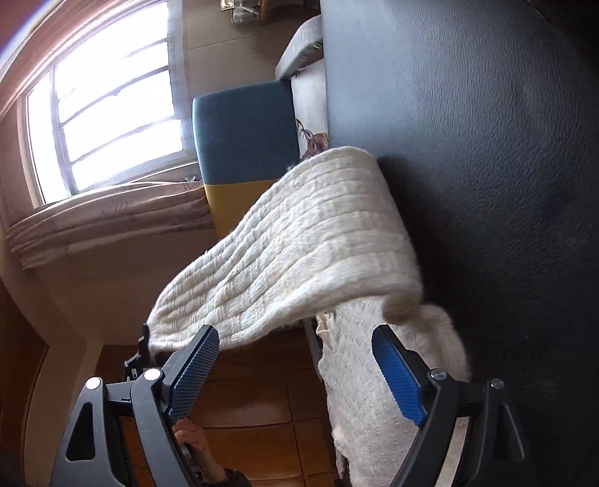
Query: If I'm looking through this camera, how far away is the spot at pixel (106, 255)? Answer in centimeters. Number only.
Result: 121.6
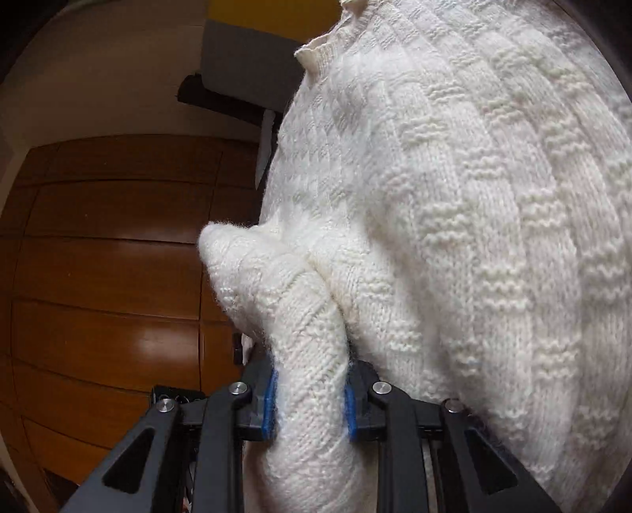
Query: If I'm looking through this camera, how far away is the white knitted sweater at (454, 237)? Answer in centimeters. Number only.
Result: 6.2
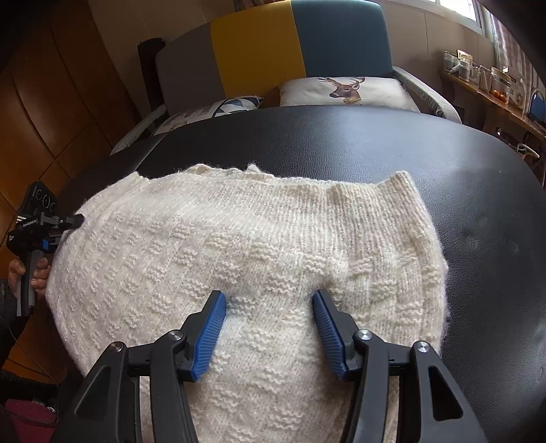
Query: If I'm looking through this camera, how far away is the spot at pixel (124, 149)? Answer in centimeters. Number only.
Result: 50.4
